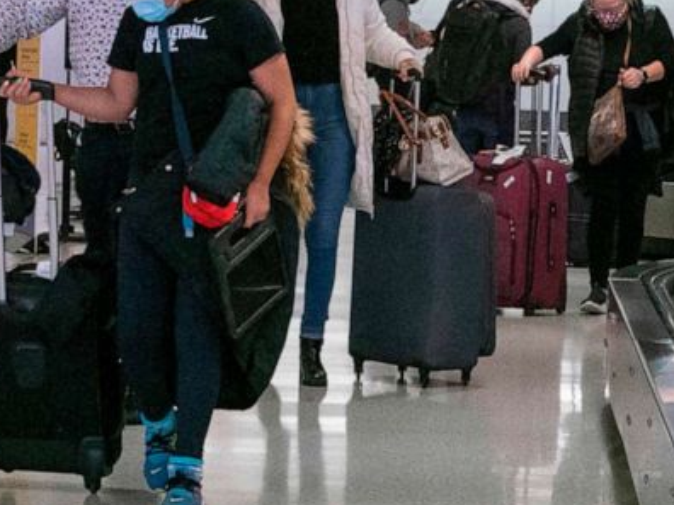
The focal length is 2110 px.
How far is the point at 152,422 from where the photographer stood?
5180 mm

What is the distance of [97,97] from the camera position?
5.19m

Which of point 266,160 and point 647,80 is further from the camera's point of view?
point 647,80

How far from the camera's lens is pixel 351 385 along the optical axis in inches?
288

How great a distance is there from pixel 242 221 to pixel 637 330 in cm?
98

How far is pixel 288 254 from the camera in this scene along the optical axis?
5.25 metres

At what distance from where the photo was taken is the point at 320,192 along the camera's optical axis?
278 inches

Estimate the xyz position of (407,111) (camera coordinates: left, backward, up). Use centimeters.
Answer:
(-25, -732, 49)

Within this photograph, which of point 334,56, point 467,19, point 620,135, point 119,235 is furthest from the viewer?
point 467,19

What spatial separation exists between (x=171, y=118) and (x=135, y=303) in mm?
448

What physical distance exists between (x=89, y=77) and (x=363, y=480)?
141cm

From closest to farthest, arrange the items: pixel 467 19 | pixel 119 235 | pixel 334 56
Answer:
1. pixel 119 235
2. pixel 334 56
3. pixel 467 19

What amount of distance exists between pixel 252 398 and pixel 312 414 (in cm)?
150

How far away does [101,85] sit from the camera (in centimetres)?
577

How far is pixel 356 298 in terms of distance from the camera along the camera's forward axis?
7345mm

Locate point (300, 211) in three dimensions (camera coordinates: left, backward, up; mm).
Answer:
(92, -5284, 103)

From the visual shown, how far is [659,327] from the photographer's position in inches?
200

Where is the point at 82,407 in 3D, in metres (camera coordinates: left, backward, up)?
(0.62, -5.14, -0.38)

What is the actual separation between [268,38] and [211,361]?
2.56ft

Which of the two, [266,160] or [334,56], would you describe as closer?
[266,160]

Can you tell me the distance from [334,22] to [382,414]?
1.32 meters

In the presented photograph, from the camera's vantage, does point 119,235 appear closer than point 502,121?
Yes

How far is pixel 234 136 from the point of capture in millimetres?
4822
